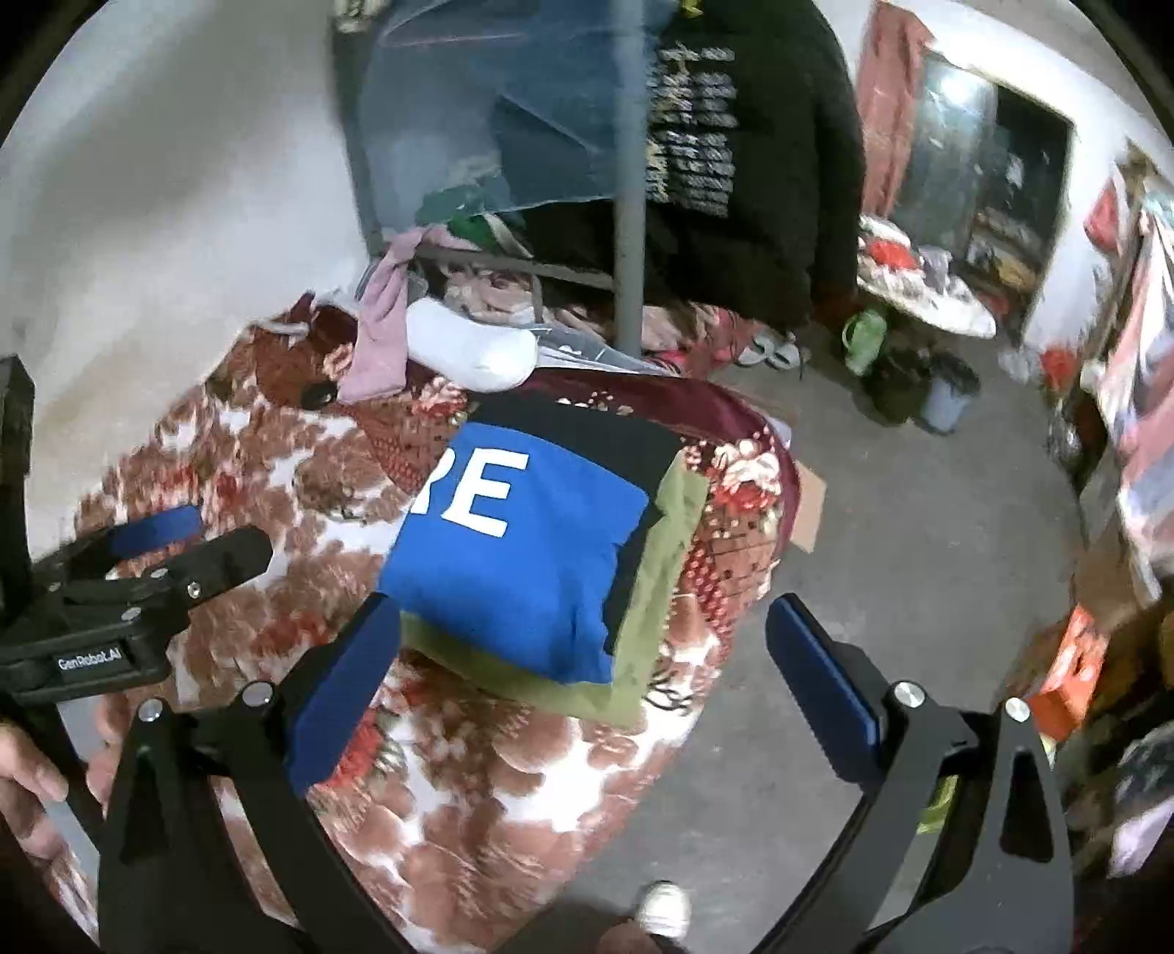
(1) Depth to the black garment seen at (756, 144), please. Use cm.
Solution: 58.9 cm
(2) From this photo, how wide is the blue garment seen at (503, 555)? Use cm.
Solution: 24.1 cm
